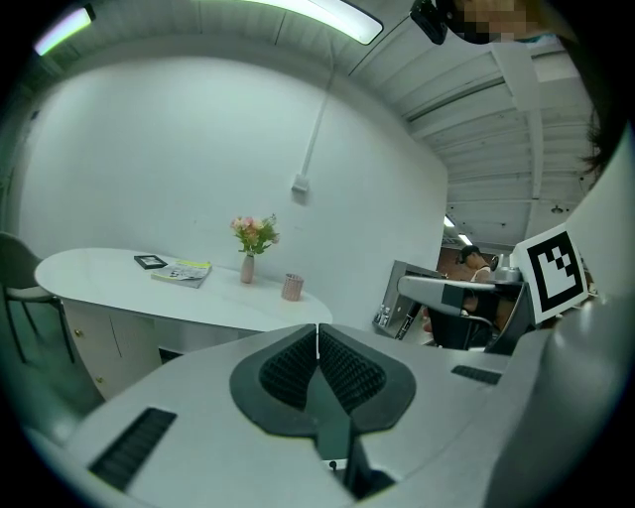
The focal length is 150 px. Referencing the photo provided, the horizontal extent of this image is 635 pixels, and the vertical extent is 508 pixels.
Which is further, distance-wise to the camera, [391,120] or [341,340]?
[391,120]

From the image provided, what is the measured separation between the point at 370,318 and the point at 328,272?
68.7 centimetres

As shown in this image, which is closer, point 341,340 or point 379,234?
point 341,340

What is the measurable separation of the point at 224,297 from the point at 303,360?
0.521m

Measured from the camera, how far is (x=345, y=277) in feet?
3.679

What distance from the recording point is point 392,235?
125.7 centimetres

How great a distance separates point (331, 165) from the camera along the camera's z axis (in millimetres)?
956

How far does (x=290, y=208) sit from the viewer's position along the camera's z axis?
35.32 inches

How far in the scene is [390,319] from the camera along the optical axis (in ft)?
4.018

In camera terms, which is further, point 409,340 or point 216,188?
point 409,340

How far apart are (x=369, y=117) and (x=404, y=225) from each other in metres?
1.052

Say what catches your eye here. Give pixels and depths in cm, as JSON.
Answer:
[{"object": "pen holder", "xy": [293, 287], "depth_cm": 62.5}]

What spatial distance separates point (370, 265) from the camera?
1.202 m

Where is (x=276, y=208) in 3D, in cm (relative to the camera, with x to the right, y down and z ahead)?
(-24.3, -26.6, 86.6)

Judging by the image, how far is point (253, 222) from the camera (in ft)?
1.902

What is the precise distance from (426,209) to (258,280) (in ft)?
5.898

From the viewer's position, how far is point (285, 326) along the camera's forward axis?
0.427 m

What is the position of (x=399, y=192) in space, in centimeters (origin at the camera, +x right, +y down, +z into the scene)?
(76.5, -55.6, 123.3)
